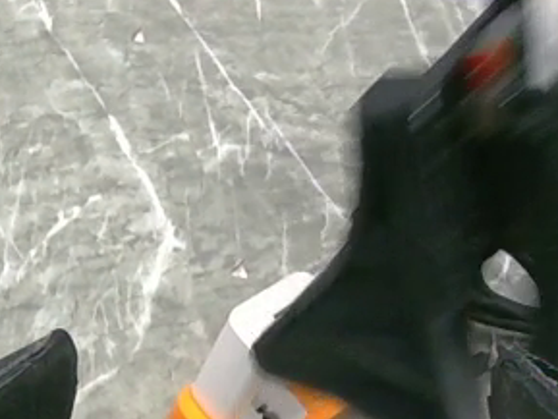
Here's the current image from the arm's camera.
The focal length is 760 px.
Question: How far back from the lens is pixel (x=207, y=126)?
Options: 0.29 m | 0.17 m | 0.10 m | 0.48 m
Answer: 0.48 m

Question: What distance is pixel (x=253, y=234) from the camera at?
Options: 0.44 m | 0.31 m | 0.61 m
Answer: 0.44 m

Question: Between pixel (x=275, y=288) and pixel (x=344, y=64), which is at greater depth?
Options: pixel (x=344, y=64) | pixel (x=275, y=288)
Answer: pixel (x=344, y=64)

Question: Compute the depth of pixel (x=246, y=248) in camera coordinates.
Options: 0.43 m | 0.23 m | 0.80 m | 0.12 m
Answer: 0.43 m

